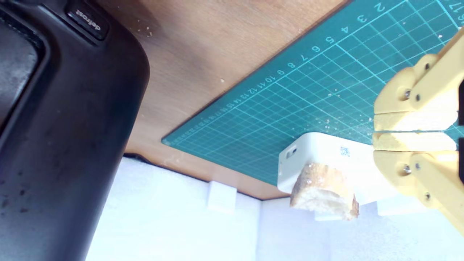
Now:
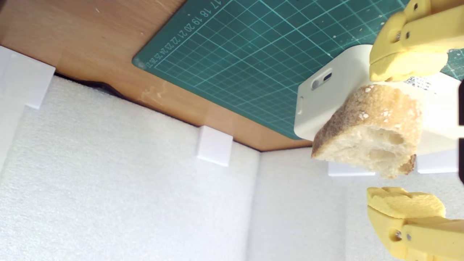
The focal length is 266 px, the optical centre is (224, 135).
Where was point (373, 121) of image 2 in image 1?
[314, 184]
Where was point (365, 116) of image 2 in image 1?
[310, 181]
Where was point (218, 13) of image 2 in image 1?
[220, 118]
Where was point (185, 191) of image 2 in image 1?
[199, 237]
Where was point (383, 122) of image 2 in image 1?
[320, 185]
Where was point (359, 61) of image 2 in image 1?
[310, 143]
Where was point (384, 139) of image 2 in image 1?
[329, 194]
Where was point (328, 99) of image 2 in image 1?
[295, 166]
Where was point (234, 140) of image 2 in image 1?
[238, 191]
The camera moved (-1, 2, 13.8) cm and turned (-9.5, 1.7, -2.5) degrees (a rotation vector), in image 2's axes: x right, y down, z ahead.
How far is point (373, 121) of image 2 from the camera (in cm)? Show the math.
Same point in image 1: (314, 184)
Lens distortion: small
Corrected for the turn = (314, 184) rotated by (9.5, -1.7, 2.5) degrees = (303, 143)
Parallax in x = 303 - 373 = -70 px
Pixels from centre = 303 - 224 = 79 px
Depth = (focal length * move right - pixels from centre * move ahead) / parallax = (266 * (-1) - 79 * 13.8) / (-70) = (-266 - 1090.2) / (-70) = -1356.2 / (-70) = 19.4 cm
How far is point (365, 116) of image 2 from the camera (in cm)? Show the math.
Same point in image 1: (310, 181)
Lens distortion: small
Corrected for the turn = (310, 181) rotated by (9.5, -1.7, 2.5) degrees = (299, 140)
Parallax in x = 299 - 365 = -66 px
Pixels from centre = 299 - 224 = 75 px
Depth = (focal length * move right - pixels from centre * move ahead) / parallax = (266 * (-1) - 75 * 13.8) / (-66) = (-266 - 1035) / (-66) = -1301 / (-66) = 19.7 cm
